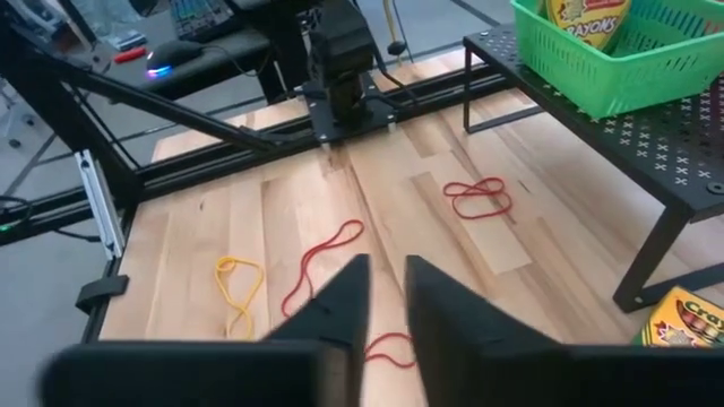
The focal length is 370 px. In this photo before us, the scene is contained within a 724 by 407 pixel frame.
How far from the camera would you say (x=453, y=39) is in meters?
2.72

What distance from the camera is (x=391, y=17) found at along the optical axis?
1.16 metres

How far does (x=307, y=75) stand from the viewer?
86.9cm

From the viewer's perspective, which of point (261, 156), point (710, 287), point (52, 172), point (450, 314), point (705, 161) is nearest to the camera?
point (450, 314)

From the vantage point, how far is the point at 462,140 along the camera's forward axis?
52.0 centimetres

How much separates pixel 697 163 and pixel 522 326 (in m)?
0.27

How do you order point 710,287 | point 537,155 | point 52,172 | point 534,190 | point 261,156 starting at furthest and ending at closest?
1. point 52,172
2. point 261,156
3. point 537,155
4. point 534,190
5. point 710,287

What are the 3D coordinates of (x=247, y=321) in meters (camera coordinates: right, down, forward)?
(-0.116, 0.120, 0.380)

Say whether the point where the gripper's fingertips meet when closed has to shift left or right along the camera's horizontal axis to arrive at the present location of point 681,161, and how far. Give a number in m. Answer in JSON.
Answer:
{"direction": "right", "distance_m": 0.206}

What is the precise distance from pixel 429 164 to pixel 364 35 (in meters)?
0.19

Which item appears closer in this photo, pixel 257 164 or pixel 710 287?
pixel 710 287

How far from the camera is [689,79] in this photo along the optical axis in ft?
0.87

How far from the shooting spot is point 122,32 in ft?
3.33

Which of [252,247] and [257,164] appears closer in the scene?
[252,247]

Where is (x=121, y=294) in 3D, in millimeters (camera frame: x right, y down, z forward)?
(-286, 107, 440)

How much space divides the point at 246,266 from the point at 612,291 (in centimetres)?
37.8

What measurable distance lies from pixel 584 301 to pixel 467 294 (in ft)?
1.04

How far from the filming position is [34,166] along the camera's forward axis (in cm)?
248.7

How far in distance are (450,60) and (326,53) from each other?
0.31 m

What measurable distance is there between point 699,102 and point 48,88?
65.2 cm

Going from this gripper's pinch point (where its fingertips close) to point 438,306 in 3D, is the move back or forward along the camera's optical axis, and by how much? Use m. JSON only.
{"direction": "back", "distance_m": 0.035}

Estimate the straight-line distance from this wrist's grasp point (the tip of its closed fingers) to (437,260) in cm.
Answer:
29.2

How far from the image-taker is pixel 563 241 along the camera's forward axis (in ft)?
1.23

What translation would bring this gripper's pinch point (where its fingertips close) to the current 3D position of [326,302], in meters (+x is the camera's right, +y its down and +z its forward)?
(-0.017, 0.001, -0.037)

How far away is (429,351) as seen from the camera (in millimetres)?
81

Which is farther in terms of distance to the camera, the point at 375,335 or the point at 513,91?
the point at 513,91

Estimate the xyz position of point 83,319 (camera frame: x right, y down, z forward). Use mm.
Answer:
(-351, 145, 463)
